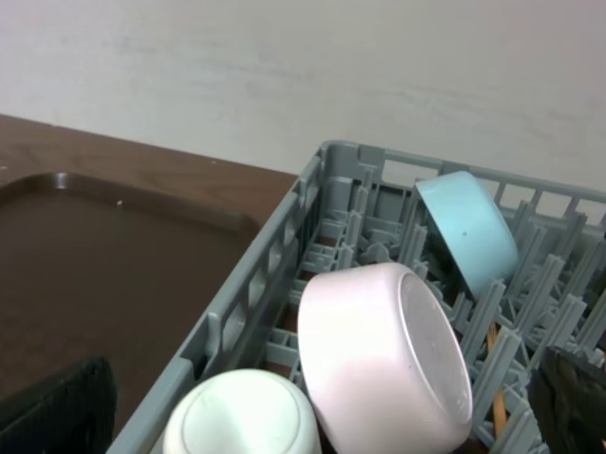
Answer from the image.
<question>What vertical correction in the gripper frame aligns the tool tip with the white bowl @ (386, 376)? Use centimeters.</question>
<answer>Move 7 centimeters down.</answer>
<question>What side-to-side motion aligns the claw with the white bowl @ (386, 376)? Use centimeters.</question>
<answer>About 3 centimeters right, I think.</answer>
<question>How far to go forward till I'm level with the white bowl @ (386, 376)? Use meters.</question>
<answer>The white bowl @ (386, 376): 0.07 meters.</answer>
